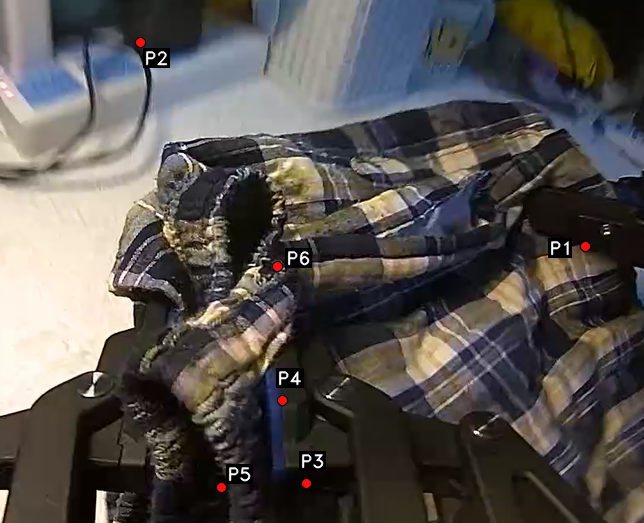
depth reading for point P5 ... 8 cm
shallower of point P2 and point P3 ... Point P3
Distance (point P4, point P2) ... 26 cm
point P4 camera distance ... 8 cm
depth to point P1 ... 17 cm
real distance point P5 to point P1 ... 15 cm
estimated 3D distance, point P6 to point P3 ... 4 cm
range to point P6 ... 10 cm
